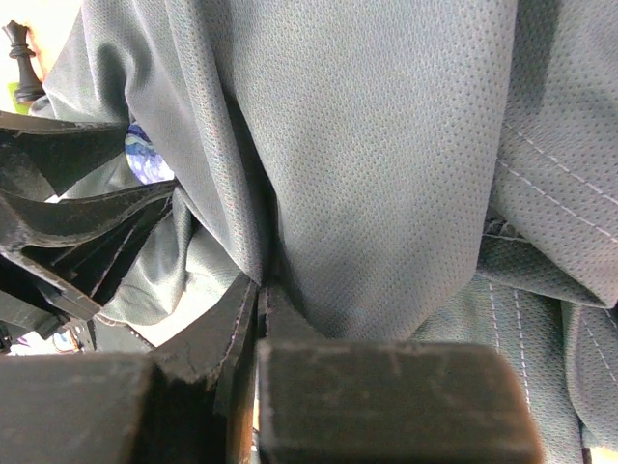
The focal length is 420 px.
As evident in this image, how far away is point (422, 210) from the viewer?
95 mm

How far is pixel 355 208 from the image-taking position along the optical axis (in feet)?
0.34

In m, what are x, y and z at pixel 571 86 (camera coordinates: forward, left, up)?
(0.080, -0.049, 0.027)

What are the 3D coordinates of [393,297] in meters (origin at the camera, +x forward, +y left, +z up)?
(0.109, -0.021, -0.017)

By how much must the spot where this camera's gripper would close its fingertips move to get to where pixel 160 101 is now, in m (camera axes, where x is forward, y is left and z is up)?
(0.027, 0.047, 0.074)

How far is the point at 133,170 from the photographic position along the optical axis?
0.23 meters

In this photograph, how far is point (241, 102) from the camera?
108mm

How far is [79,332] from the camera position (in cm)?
46.5

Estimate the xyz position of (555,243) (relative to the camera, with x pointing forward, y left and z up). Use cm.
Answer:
(8.8, -5.0, -0.2)

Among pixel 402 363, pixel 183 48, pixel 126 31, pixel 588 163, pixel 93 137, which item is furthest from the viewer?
pixel 93 137

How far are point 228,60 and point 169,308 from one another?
0.18 meters

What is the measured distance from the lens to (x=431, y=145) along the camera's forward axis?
0.289ft

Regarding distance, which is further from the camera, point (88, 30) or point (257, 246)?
point (88, 30)

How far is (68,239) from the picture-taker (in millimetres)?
137

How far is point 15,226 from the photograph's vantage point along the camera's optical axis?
0.11 metres

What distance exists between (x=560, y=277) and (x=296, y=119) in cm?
7.1

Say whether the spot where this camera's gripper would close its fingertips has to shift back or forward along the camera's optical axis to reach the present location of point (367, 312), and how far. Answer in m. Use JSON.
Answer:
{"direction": "back", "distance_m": 0.035}

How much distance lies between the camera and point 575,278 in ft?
0.29

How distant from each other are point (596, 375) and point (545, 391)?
1.6 cm

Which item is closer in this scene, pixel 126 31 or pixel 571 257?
pixel 571 257

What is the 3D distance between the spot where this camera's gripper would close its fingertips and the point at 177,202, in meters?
0.07

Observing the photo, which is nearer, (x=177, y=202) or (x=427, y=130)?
(x=427, y=130)

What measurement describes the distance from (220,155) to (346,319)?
57 mm

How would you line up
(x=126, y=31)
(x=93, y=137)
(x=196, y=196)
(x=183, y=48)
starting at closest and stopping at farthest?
1. (x=183, y=48)
2. (x=196, y=196)
3. (x=126, y=31)
4. (x=93, y=137)

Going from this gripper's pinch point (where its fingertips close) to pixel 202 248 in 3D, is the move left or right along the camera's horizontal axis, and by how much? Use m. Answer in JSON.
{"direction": "left", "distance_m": 0.034}

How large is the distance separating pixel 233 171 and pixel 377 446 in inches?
3.62

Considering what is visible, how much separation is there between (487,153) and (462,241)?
0.83 inches
